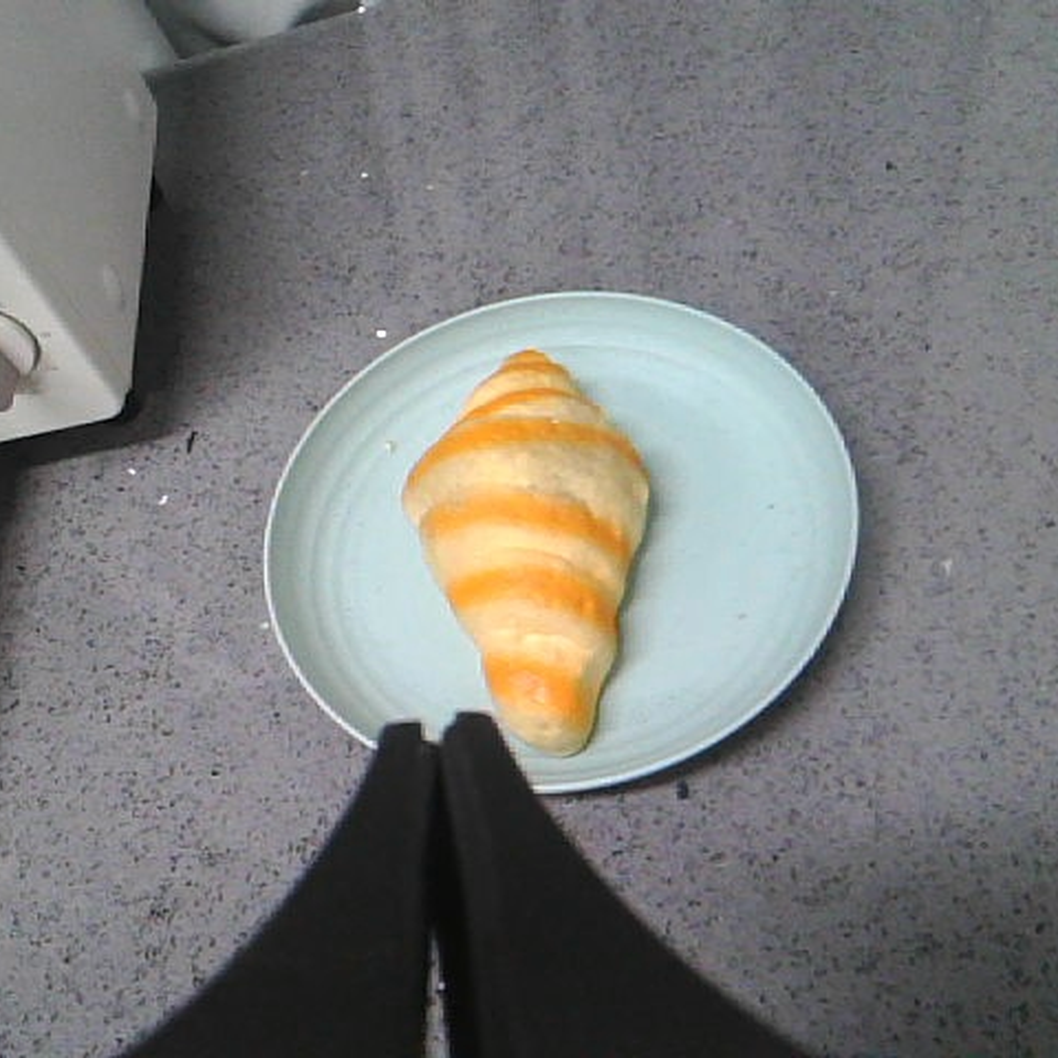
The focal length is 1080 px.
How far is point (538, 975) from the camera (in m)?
0.069
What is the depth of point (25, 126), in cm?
40.1
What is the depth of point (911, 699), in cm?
32.9
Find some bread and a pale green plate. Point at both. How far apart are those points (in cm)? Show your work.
Bread: at (532, 536), depth: about 33.9 cm
Pale green plate: at (748, 554), depth: about 36.4 cm
Difference across the image: about 7.5 cm
Depth difference = 36.4 - 33.9 = 2.5 cm
Distance = sqrt(difference across the image^2 + depth difference^2) = sqrt(7.5^2 + 2.5^2) = 7.9 cm
